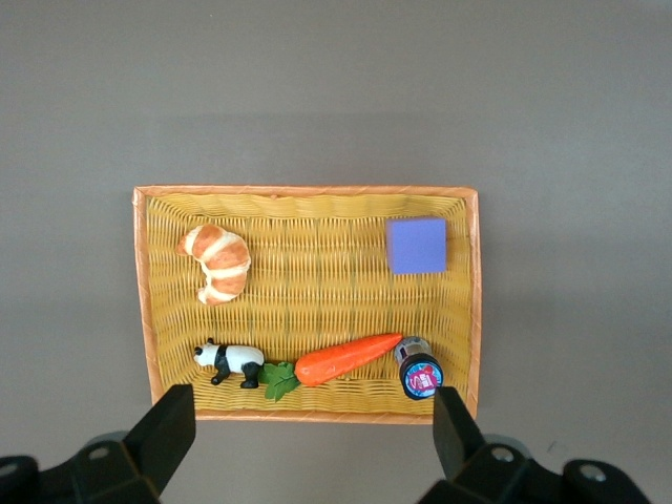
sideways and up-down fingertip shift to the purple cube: 9.7 centimetres to the right, 5.4 centimetres up
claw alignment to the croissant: 13.0 centimetres to the left, 4.0 centimetres up
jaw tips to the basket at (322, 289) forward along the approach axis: 36.9 centimetres
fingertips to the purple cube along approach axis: 30.2 centimetres
